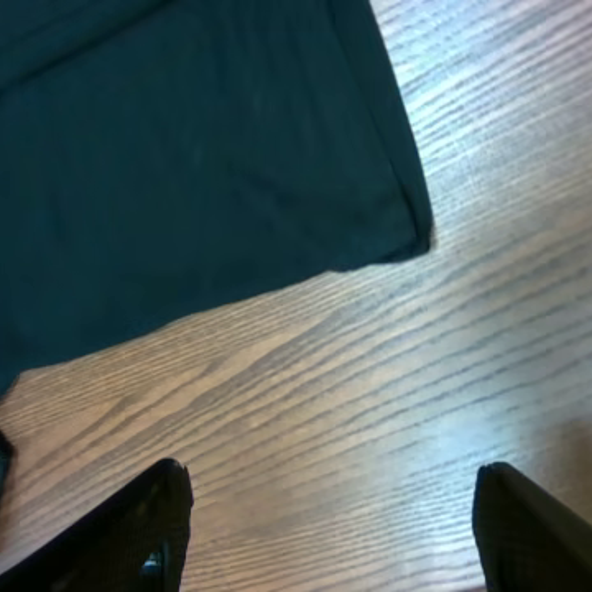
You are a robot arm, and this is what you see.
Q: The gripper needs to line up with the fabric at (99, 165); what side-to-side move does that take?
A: Left 13.7 cm.
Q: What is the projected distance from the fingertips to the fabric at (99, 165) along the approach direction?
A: 24.1 cm.
